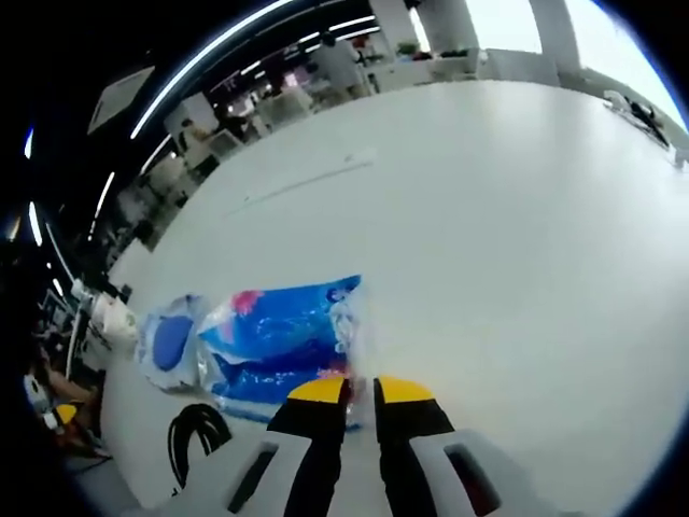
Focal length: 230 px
depth order the spot at pixel (351, 97) vs the spot at pixel (398, 151) - farther = The spot at pixel (351, 97).
the spot at pixel (297, 184) camera depth = 34 cm.
distance camera to the spot at pixel (209, 136) = 204 cm.
the spot at pixel (190, 217) z-depth = 53 cm.
the spot at pixel (333, 171) depth estimate = 32 cm.
true distance the spot at pixel (351, 97) to the spot at pixel (297, 184) = 250 cm.
